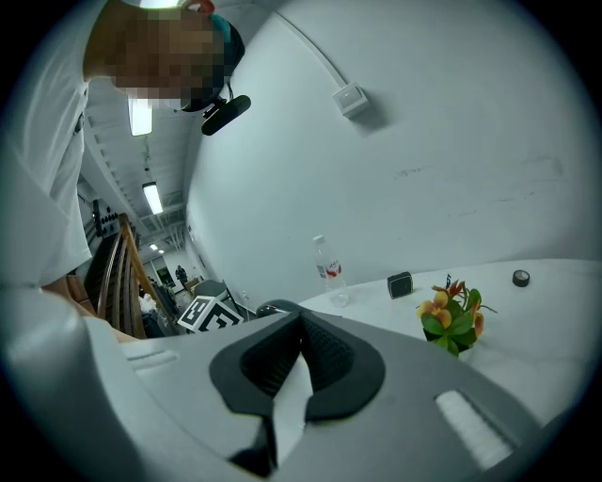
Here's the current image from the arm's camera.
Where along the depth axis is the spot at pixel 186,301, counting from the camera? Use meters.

3.427 meters.

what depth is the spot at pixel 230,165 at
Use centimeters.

87.2 centimeters.

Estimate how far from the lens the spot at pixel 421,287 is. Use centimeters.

32.2 centimeters.

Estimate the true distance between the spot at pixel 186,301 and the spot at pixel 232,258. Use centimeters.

370.1 centimeters.

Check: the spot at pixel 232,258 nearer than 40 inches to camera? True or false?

False.

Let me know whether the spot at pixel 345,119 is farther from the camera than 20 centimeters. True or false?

True.

